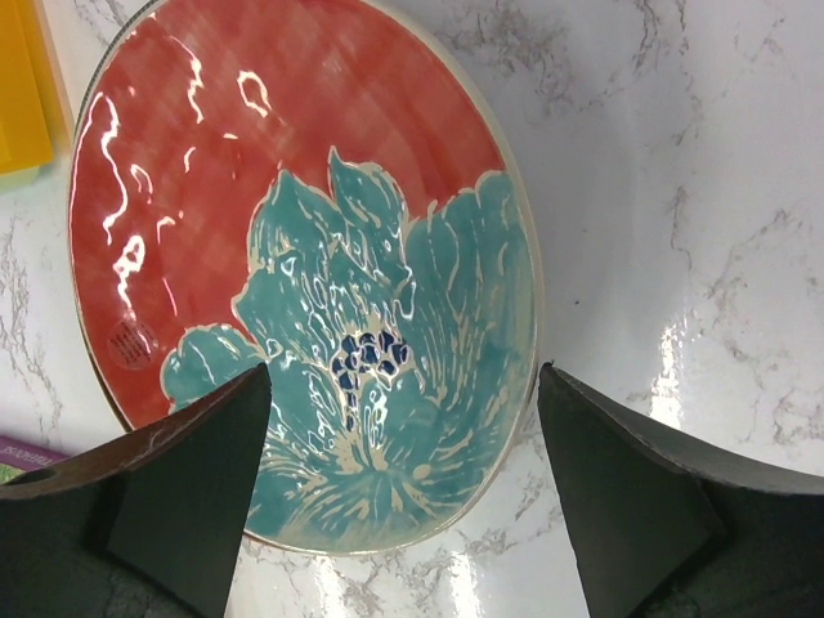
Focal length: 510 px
- how far in front of the tool tip is the plate near (x=299, y=202), along the approach
(Unit: inches) A rough figure will do.
= 3
- Can you confirm the jaws are lined up with the plate near (x=299, y=202) to within 0.8 inches? (yes/no)
= no
